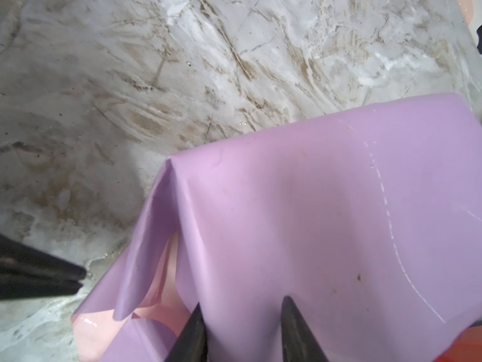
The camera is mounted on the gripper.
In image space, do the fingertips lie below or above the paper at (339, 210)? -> The fingertips appear below the paper at (339, 210) in the camera image.
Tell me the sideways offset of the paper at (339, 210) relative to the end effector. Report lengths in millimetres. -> Something like 47 mm right.
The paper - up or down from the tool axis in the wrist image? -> Direction: up.
